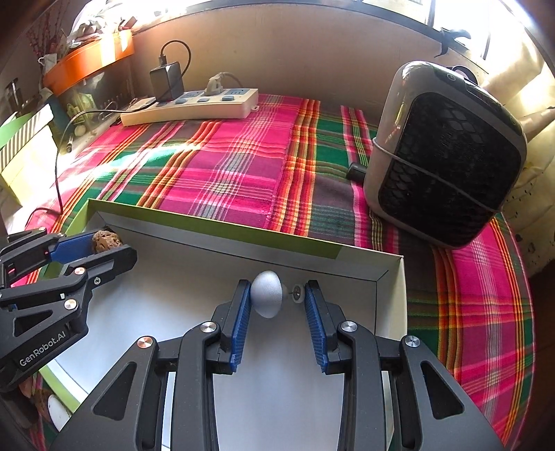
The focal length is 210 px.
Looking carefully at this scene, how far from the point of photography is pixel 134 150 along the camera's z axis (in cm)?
23.3

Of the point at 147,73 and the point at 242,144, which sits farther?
the point at 147,73

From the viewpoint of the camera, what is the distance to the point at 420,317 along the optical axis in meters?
0.12

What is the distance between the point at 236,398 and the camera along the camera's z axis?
91 mm

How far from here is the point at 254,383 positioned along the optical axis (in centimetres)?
9.7

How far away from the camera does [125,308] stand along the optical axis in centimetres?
11.6

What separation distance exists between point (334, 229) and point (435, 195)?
8.2 cm

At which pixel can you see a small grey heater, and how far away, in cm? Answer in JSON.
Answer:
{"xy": [447, 153], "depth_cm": 9.3}

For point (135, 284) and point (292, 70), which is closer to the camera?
point (135, 284)

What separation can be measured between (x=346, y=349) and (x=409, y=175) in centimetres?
11.4

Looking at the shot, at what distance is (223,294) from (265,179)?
0.359 feet

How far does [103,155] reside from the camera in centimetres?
23.4

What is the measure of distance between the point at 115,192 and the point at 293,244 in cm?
20.3

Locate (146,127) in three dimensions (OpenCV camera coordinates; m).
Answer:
(-0.215, -0.175, 0.275)

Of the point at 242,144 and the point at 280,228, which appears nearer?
the point at 280,228

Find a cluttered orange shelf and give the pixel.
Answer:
(90, 59)

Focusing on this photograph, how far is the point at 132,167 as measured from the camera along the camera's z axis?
207mm

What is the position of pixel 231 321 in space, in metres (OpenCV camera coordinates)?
(-0.018, 0.036, 0.082)

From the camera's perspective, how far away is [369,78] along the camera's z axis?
291 millimetres
